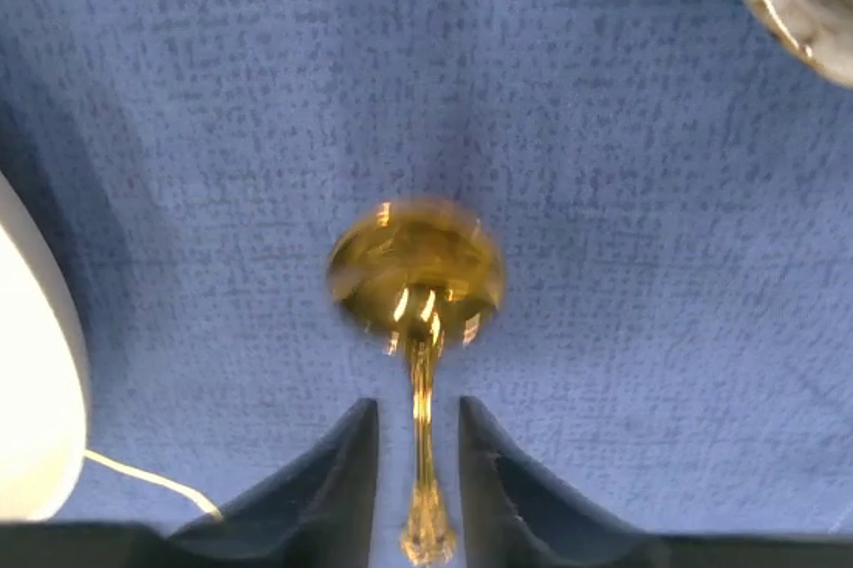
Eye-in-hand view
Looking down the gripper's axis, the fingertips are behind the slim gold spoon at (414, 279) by 0.8 cm.
